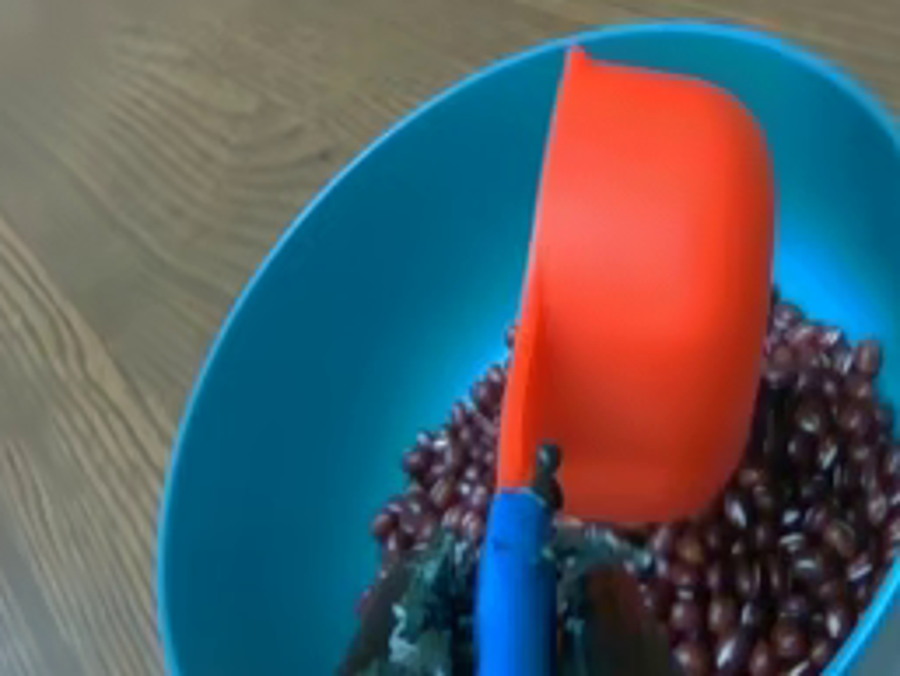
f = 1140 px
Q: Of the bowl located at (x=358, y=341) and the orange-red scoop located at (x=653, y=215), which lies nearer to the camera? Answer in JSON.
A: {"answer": "orange-red scoop"}
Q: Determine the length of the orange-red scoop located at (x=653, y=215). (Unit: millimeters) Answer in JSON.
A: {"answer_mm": 60}
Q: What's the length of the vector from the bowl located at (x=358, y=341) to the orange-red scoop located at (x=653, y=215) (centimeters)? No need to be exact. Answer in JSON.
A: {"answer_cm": 16}
